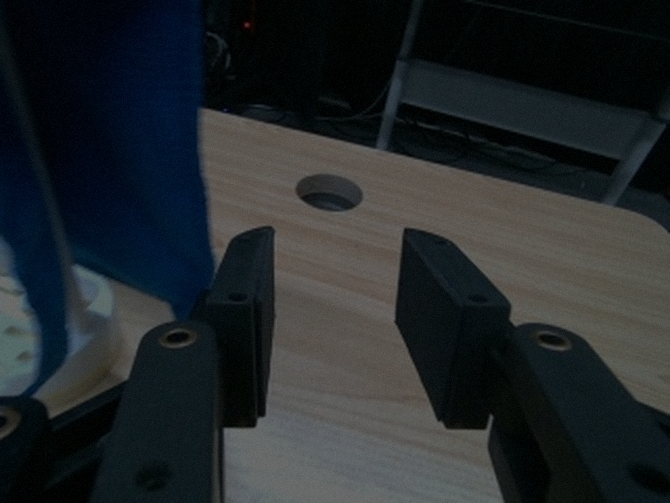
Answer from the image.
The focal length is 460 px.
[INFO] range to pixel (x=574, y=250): 33 centimetres
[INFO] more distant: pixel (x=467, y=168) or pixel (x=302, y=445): Pixel (x=467, y=168)
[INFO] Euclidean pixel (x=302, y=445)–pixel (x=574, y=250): 24 centimetres
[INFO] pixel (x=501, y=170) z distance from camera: 178 centimetres
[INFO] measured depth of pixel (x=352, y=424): 20 centimetres
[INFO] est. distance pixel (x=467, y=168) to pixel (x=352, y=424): 167 centimetres
